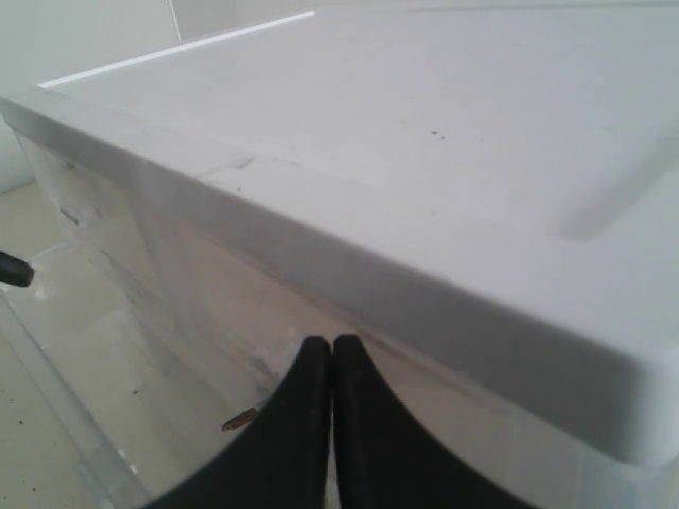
Prompt: Guess how far pixel 451,358 is from the lens. (Unit: centimeters) Roughly is fine. Tell me briefly.
Response: The camera is 8 centimeters from pixel 451,358.

Prompt: Let me know the depth of pixel 614,329. (Unit: centimeters) Roughly is fine. Tell me briefly.
Response: About 7 centimeters from the camera.

Prompt: What's the camera depth reading for pixel 338,66 (centimeters)? Roughly is fine. Tell me briefly.
Response: 22 centimeters from the camera.

Prompt: Please tell me the depth of pixel 112,407 as seen from the camera. (Unit: centimeters) Roughly is fine. Tell me briefly.
Response: 39 centimeters.

Prompt: From this vantage point, how far off is pixel 35,350 (centimeters)? Roughly is fine. Tell me briefly.
Response: Pixel 35,350 sits about 47 centimeters away.

